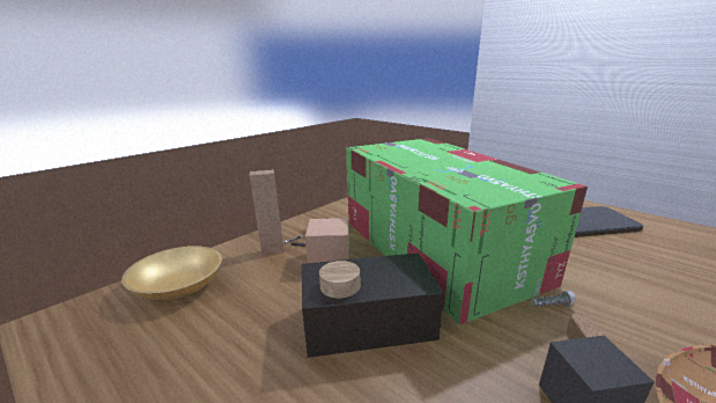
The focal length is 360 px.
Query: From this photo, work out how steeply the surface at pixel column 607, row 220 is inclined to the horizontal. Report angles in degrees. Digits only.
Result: 0
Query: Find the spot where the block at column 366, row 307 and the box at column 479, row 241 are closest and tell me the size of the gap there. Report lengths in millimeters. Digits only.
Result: 8
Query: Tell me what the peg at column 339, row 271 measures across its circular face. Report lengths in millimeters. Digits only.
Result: 32
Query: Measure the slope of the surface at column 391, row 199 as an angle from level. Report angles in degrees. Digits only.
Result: 90
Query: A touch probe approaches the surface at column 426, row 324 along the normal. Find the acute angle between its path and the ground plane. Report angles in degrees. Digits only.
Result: 0
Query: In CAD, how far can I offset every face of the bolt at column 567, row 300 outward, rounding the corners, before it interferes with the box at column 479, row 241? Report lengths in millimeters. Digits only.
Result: 8
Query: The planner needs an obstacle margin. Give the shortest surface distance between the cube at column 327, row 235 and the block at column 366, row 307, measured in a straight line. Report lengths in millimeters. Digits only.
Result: 57
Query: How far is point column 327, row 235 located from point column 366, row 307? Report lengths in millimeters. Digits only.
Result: 128
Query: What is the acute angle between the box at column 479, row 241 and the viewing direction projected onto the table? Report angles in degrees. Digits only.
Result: 24
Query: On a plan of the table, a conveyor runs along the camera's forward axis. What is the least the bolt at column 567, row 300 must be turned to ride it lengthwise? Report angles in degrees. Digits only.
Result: 84
